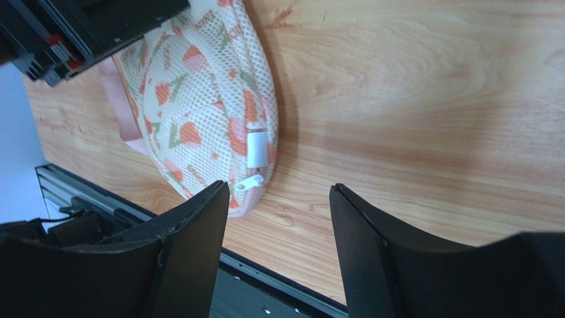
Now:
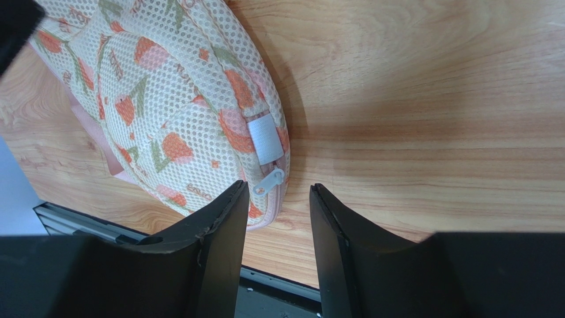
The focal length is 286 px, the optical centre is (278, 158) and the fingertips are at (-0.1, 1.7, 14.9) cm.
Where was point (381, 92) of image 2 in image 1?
[393, 121]
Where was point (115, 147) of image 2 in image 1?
[143, 118]
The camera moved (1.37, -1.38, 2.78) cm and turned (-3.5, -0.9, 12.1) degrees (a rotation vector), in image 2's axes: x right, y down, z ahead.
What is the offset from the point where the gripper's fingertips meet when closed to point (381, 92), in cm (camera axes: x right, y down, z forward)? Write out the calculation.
In image 1: (393, 121)
Lens distortion: small
Corrected for the turn = (393, 121) rotated by (3.5, 0.9, -12.1) degrees = (387, 79)
Disparity in y = 79 - 92 = -13 px
Pixels from centre = 79 - 158 = -79 px
Depth = (focal length × move down - pixels from centre × move ahead) / disparity = (286 × (-1.38) - (-79) × 2.78) / (-13) = (-394.68 - (-219.62)) / (-13) = -175.06 / (-13) = 13.5 cm
Right of the camera = (x - centre x) × depth / focal length = (381 - 278) × 13.5 / 286 = 4.9 cm
Down from the camera = (y - centre y) × depth / focal length = (92 - 158) × 13.5 / 286 = -3.1 cm
From the fingertips = (right, down, depth) - fingertips = (4.9, -3.1, 13.5) - (-0.1, 1.7, 14.9) = (5.0, -4.8, -1.4) cm
If I closed now, would that point be between the fingertips? no
